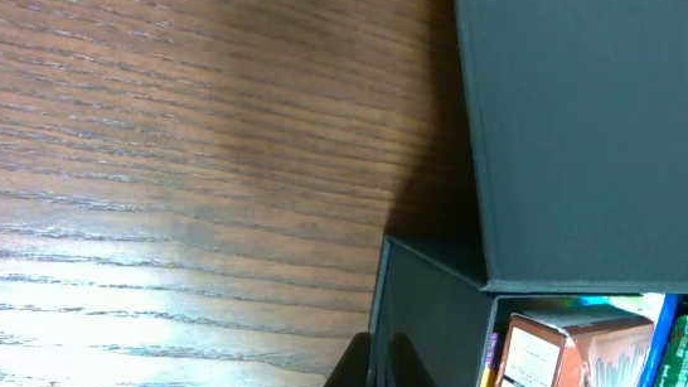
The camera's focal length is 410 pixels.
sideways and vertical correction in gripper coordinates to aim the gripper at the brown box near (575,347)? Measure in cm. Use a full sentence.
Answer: Move the gripper 6.9 centimetres to the right and 3.3 centimetres down.
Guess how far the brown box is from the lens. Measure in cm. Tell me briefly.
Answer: Somewhere near 14.1 centimetres.
